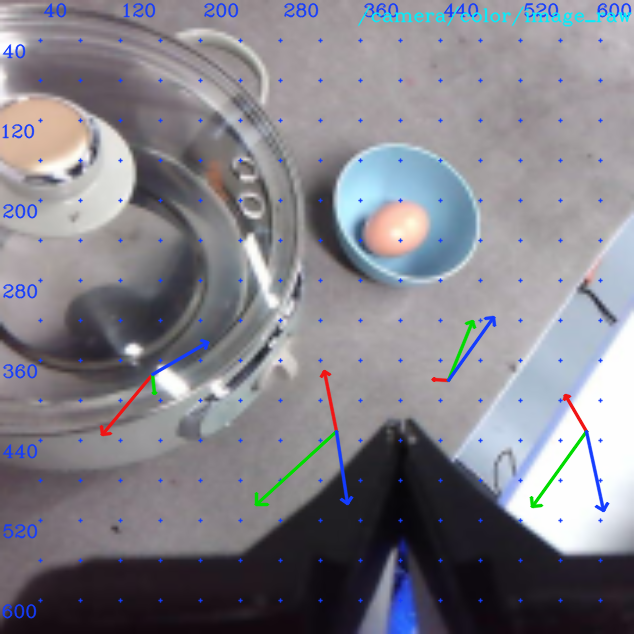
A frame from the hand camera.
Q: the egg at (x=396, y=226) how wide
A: Looks like 2.1in.
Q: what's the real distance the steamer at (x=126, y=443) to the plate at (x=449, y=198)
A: I get 12.1in.
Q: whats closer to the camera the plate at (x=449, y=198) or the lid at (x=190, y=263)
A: It's the lid.
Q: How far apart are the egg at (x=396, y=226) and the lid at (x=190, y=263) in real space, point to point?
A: Somewhere around 6.4in.
